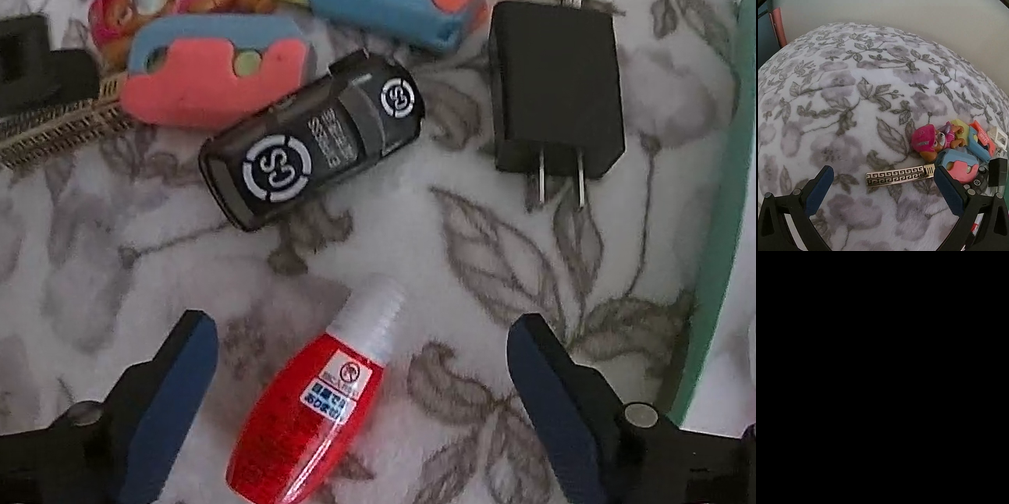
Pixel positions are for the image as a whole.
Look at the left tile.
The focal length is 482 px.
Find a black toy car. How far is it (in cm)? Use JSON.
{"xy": [316, 137], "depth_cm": 13.2}
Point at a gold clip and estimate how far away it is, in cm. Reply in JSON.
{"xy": [62, 130], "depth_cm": 17.1}
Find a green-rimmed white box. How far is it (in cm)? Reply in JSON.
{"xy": [740, 137], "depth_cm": 12.3}
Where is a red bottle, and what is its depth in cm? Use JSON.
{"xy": [319, 419], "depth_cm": 11.4}
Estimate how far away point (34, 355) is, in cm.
14.8
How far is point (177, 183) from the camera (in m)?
0.168
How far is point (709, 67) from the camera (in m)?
0.156
